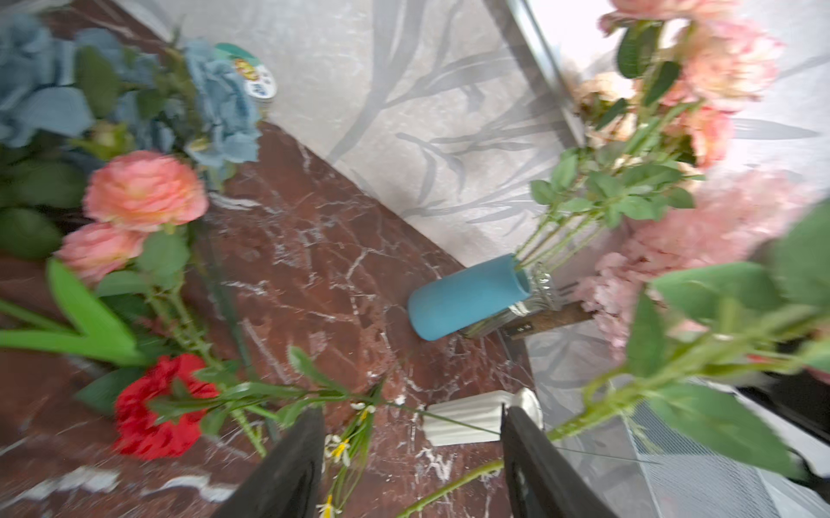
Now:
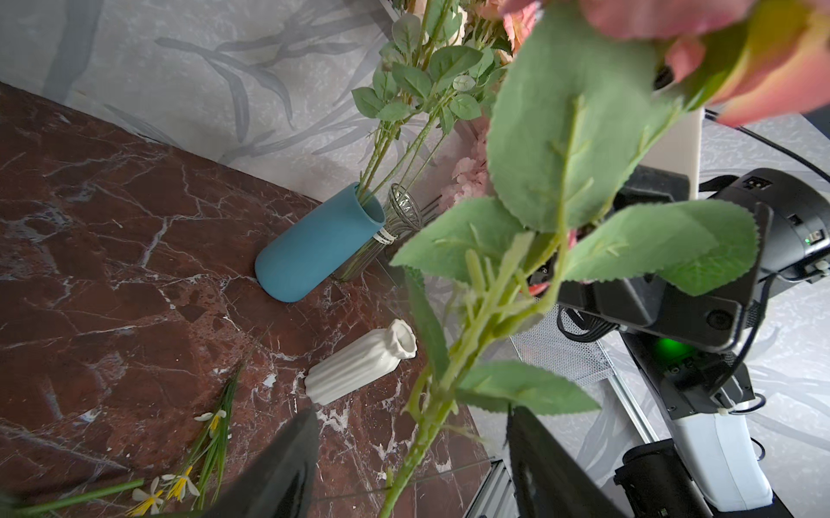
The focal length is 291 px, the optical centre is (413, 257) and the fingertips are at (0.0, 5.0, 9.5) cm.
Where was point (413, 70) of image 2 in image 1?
[606, 176]
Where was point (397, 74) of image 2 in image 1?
[590, 178]
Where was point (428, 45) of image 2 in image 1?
[622, 160]
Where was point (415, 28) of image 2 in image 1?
[618, 149]
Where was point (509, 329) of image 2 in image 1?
[728, 375]
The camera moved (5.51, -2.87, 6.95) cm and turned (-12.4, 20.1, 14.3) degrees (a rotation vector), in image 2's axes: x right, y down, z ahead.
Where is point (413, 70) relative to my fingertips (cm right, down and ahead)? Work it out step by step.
In image 1: (606, 176)
Lens distortion: small
With the camera's turn undone = (606, 176) rotated by (12.4, -20.1, -14.3) degrees = (463, 88)
Parallax in x = 463 - 413 = 50 px
Pixels from centre = 463 - 413 = 50 px
Depth = (focal length * move right - pixels from centre * move ahead) / parallax = (291 * 5.51 - 50 * 6.95) / 50 = (1603.41 - 347.5) / 50 = 1255.91 / 50 = 25.1 cm
Right of the camera ≈ 0.0 cm
Down from the camera ≈ -15.2 cm
Offset = (right, down, depth) - fingertips = (0.0, -15.2, 25.1) - (0.0, 5.0, 9.5) = (0.0, -20.2, 15.6) cm
Between the fingers? no
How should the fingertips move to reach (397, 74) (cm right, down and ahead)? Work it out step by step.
In image 1: (590, 178)
Lens distortion: small
With the camera's turn undone = (590, 178) rotated by (12.4, -20.1, -14.3) degrees = (451, 91)
Parallax in x = 451 - 397 = 54 px
Pixels from centre = 451 - 413 = 38 px
Depth = (focal length * move right - pixels from centre * move ahead) / parallax = (291 * 5.51 - 38 * 6.95) / 54 = (1603.41 - 264.1) / 54 = 1339.31 / 54 = 24.8 cm
Right of the camera ≈ -1.3 cm
Down from the camera ≈ -14.7 cm
Offset = (right, down, depth) - fingertips = (-1.3, -14.7, 24.8) - (0.0, 5.0, 9.5) = (-1.3, -19.7, 15.3) cm
Between the fingers? no
